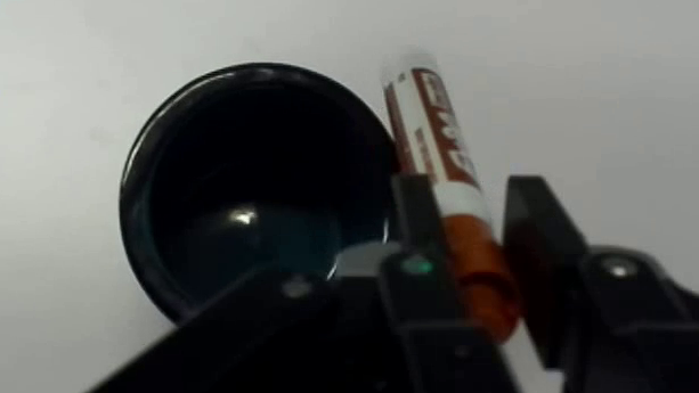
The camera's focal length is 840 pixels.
3D distance between the point at 400,180 and the point at 71,379	24.3 cm.
the point at 71,379 depth	35.4 cm.
the point at 419,99 to the point at 424,24 dist	21.8 cm.
